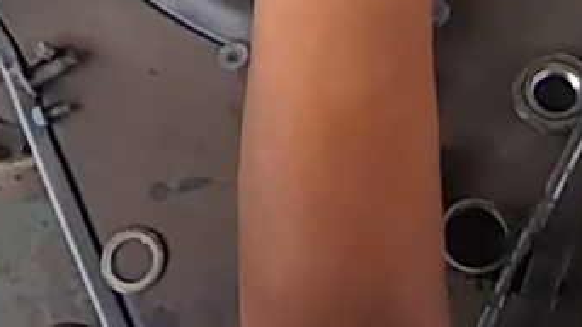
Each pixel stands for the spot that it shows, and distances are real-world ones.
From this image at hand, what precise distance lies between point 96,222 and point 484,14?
249 millimetres

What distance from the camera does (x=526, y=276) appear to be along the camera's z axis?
18.46 inches

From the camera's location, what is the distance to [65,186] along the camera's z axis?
1.829 ft

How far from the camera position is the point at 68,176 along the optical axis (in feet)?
1.83

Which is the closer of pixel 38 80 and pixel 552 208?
pixel 552 208

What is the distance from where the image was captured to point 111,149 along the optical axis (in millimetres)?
558

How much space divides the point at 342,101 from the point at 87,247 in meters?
0.32

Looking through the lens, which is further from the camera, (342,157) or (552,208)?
(552,208)

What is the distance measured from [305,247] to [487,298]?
0.666ft

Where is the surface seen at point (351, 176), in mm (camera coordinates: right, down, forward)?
(18, 4, 279)

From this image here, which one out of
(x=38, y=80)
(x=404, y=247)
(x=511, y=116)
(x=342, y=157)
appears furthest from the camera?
(x=38, y=80)

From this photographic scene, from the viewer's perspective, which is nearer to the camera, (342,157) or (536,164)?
(342,157)

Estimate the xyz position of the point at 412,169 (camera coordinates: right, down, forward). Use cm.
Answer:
(3.8, 0.2, 29.5)

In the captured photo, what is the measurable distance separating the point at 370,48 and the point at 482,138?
29.9 centimetres

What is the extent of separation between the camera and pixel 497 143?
519mm

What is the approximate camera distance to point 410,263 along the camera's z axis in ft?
1.07

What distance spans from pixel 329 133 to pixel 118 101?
321 mm

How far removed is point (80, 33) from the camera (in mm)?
580

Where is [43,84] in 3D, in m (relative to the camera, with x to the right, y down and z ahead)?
(-0.145, -0.046, 0.576)

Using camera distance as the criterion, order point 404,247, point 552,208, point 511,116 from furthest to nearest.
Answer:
1. point 511,116
2. point 552,208
3. point 404,247

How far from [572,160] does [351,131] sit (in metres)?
0.25

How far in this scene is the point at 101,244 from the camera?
54.3 centimetres

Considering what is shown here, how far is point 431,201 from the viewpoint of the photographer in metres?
0.32
